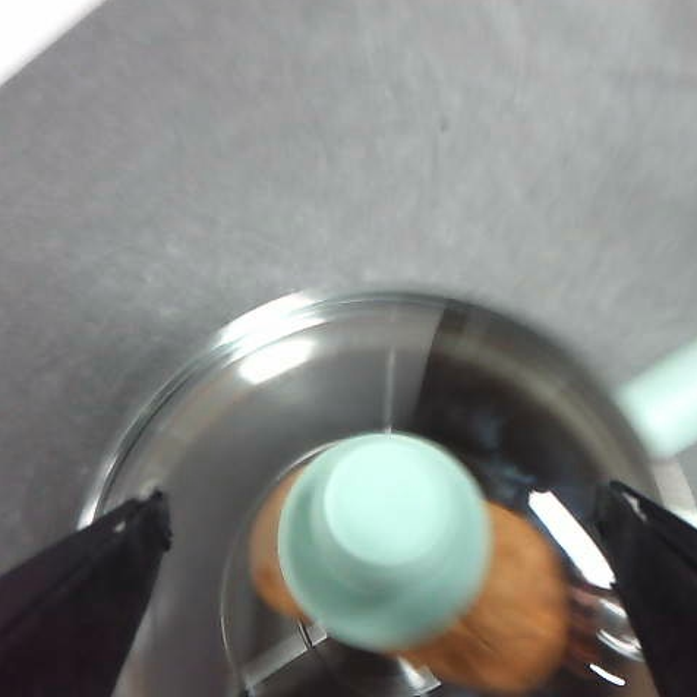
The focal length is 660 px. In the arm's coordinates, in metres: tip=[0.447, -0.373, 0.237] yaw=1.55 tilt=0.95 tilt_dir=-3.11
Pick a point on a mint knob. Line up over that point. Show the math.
Mint knob: pixel (385, 538)
Spot straight below the gripper: (394, 529)
Error right in the picture ~ -0.002 m
Error up in the picture ~ -0.002 m
Picture right, in the arm's axes = (cos(yaw), sin(yaw)) = (cos(1.55), sin(1.55)) = (0.021, 1.000)
Picture up, in the arm's axes = (-sin(yaw), cos(yaw)) = (-1.000, 0.021)
Move = error right * picture right + error up * picture up = -0.002 * (0.021, 1.000) + (-0.002) * (-1.000, 0.021) = (0.002, -0.002) m
Target = tip + move = (0.447, -0.373) + (0.002, -0.002) = (0.449, -0.375) m
Distance to move = sqrt(0.002**2 + (-0.002)**2) = 0.003 m
Lined up before moving (within 0.02 m)? 0.003 < 0.02, so yes
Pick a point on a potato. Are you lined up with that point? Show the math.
Potato: pixel (491, 611)
Spot straight below the gripper: (394, 529)
Error right in the picture ~ 0.021 m
Error up in the picture ~ -0.006 m
Picture right, in the arm's axes = (cos(yaw), sin(yaw)) = (cos(1.55), sin(1.55)) = (0.021, 1.000)
Picture up, in the arm's axes = (-sin(yaw), cos(yaw)) = (-1.000, 0.021)
Move = error right * picture right + error up * picture up = 0.021 * (0.021, 1.000) + (-0.006) * (-1.000, 0.021) = (0.006, 0.021) m
Target = tip + move = (0.447, -0.373) + (0.006, 0.021) = (0.453, -0.352) m
Distance to move = sqrt(0.006**2 + 0.021**2) = 0.022 m
Lined up (within 0.02 m)? 0.022 >= 0.02, so no
